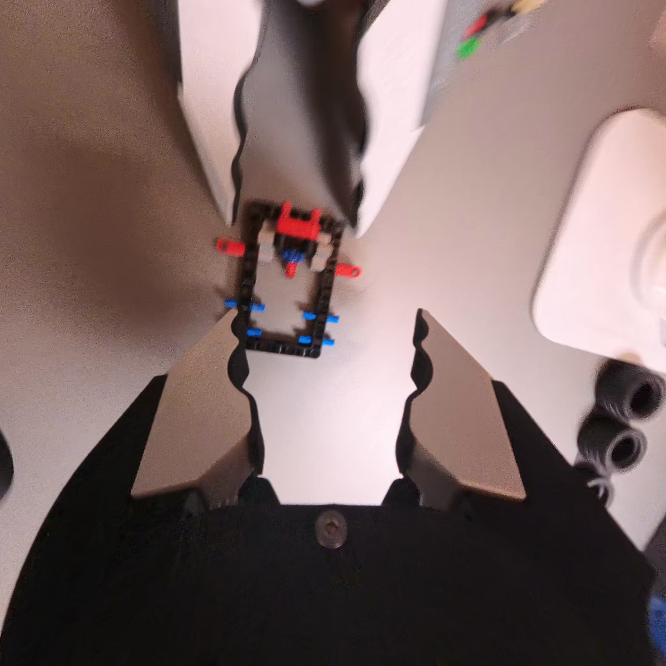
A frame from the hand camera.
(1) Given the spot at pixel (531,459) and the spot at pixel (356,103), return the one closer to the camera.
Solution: spot at pixel (531,459)
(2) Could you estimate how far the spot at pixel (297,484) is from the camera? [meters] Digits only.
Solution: 0.209
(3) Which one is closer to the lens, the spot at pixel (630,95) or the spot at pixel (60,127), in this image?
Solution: spot at pixel (60,127)
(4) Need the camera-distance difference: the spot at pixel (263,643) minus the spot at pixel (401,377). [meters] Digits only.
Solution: -0.170
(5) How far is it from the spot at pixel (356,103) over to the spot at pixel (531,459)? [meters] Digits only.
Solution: 0.199
